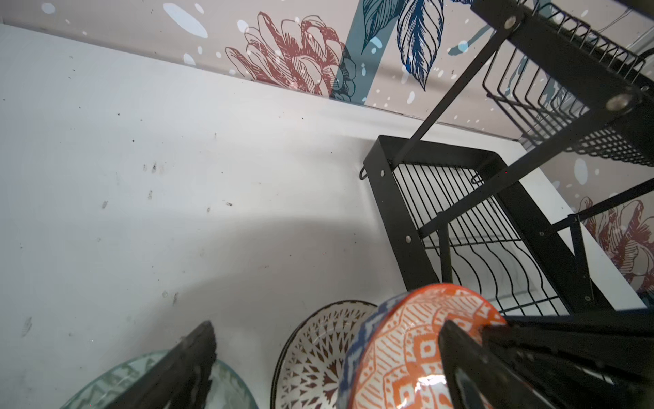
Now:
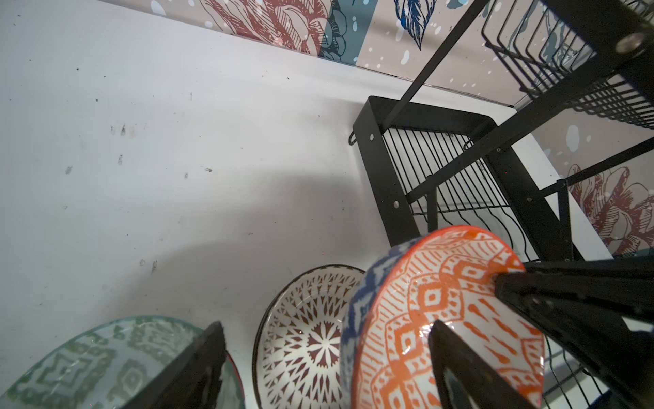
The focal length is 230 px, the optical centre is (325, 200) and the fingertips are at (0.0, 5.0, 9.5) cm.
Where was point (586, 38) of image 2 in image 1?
[577, 95]
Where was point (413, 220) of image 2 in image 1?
[425, 254]
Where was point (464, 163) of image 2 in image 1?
[474, 202]
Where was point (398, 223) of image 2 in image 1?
[410, 258]
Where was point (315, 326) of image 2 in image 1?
[330, 364]
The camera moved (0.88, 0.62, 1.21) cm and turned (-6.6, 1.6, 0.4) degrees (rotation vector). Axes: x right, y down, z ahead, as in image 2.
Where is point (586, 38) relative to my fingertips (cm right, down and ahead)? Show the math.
In image 1: (577, 95)
Lens distortion: small
Without the rotation = (577, 95) rotated by (6.6, -1.6, -0.4) degrees = (577, 63)
Disparity in y = 63 − 38 = 25 px
Pixels from centre = 63 − 200 = -137 px
Depth = (focal length × move down − pixels from centre × move ahead) / disparity = (230 × 0.62 − (-137) × 1.21) / 25 = (142.6 − (-165.77)) / 25 = 308.37 / 25 = 12.3 cm
Right of the camera ≈ 14.1 cm
Down from the camera ≈ -8.1 cm
From the fingertips = (right, down, depth) − fingertips = (14.1, -8.1, 12.3) − (0.0, 5.0, 9.5) = (14.1, -13.1, 2.8) cm
Would closing now pinch that exact spot? no
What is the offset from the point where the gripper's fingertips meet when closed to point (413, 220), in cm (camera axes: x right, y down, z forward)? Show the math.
In image 1: (425, 254)
Lens distortion: small
Without the rotation = (425, 254) rotated by (6.6, -1.6, -0.4) degrees = (416, 226)
Disparity in y = 226 − 220 = 6 px, too small to triangulate
Depth ≈ 24.3 cm
Right of the camera = (x − centre x) × depth / focal length = (413 − 325) × 24.3 / 230 = 9.3 cm
Down from the camera = (y − centre y) × depth / focal length = (220 − 200) × 24.3 / 230 = 2.1 cm
From the fingertips = (right, down, depth) − fingertips = (9.3, 2.1, 24.3) − (0.0, 5.0, 9.5) = (9.3, -2.9, 14.8) cm
Would closing now pinch that exact spot? no
